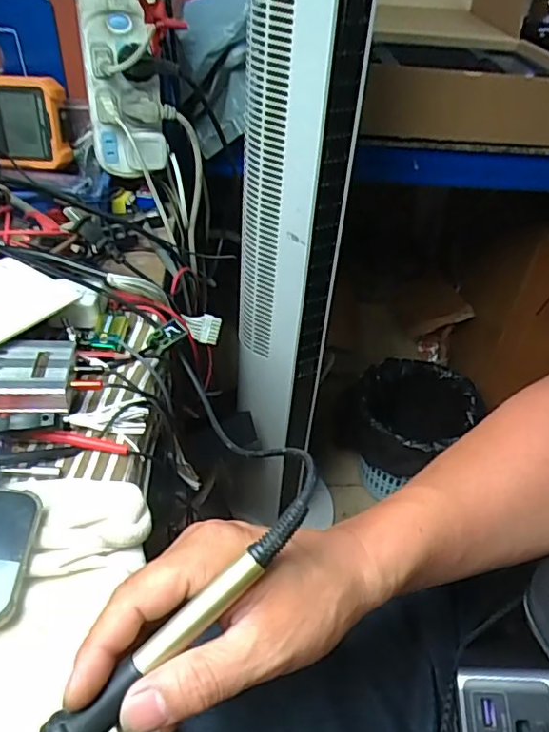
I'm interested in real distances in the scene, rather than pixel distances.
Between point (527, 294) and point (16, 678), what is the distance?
1.162m

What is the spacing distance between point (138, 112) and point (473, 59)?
0.622 meters

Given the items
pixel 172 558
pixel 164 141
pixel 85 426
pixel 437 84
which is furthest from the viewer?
pixel 437 84

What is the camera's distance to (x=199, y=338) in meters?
0.602

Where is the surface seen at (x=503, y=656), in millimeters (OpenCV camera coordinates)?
(151, 191, 363)

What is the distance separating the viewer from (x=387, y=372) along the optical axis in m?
1.174

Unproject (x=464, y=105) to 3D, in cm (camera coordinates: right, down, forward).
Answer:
(24.5, -33.3, 75.4)

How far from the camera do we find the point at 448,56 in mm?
938

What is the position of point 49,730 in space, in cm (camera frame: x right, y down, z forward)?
(-9.0, 14.6, 22.3)

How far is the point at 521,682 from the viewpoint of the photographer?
26.1 cm

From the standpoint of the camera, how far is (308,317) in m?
0.751

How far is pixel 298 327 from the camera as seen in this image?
2.480 feet

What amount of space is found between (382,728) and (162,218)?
0.520 m

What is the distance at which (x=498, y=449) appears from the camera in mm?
343

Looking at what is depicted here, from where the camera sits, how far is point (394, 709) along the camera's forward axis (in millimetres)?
345

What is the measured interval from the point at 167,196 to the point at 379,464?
2.148 ft

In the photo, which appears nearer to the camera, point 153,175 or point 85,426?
point 85,426

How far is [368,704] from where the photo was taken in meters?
0.345

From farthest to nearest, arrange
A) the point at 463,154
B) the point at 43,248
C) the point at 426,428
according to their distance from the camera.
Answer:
the point at 426,428
the point at 463,154
the point at 43,248

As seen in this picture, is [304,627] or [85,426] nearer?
[304,627]

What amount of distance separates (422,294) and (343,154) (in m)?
0.904

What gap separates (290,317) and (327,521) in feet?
1.783

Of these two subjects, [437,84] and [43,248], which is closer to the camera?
[43,248]
